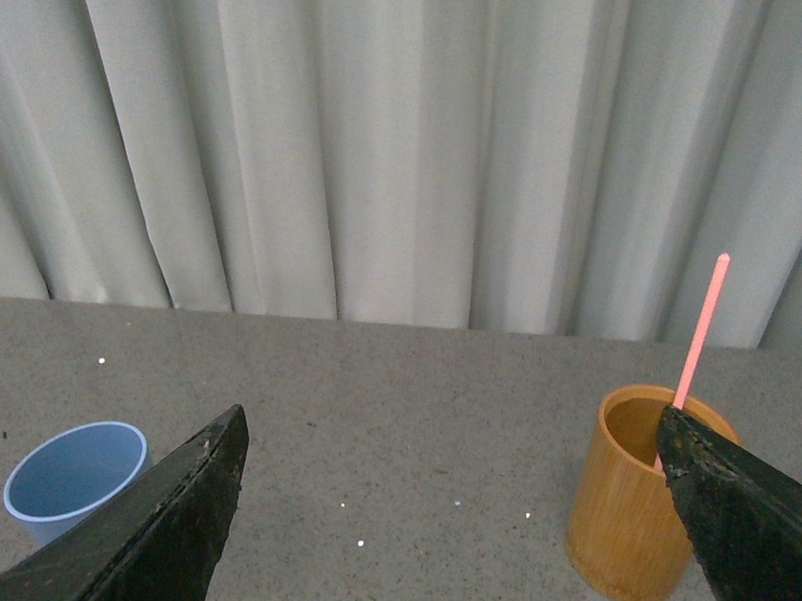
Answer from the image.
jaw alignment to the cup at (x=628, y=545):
Right by 13 cm, then down by 22 cm
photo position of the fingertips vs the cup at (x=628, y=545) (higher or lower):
Higher
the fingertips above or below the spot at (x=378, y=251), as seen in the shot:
Below
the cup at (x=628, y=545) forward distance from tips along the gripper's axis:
12 cm
